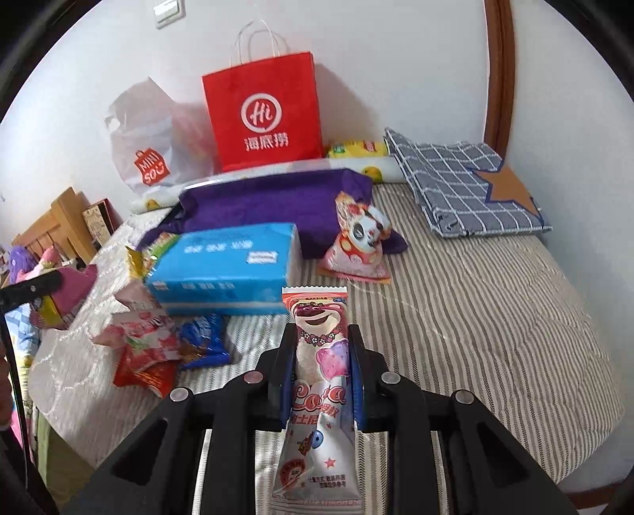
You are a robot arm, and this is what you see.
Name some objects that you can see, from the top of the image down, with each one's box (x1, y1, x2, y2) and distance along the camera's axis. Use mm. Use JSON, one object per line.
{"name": "red paper bag", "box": [202, 52, 323, 172], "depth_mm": 398}
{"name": "white plastic bag", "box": [105, 78, 215, 198], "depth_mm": 385}
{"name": "folded gray plaid cloth", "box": [386, 128, 552, 237], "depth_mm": 353}
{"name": "purple cloth", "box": [138, 169, 407, 259], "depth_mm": 398}
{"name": "panda candy bag", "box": [317, 191, 391, 283], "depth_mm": 228}
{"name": "blue cardboard box", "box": [145, 223, 301, 316], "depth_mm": 202}
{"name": "yellow snack packet", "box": [126, 246, 143, 279], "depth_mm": 243}
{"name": "blue snack packet", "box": [178, 314, 231, 370], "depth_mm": 194}
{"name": "red snack packet", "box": [113, 346, 180, 398], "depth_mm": 168}

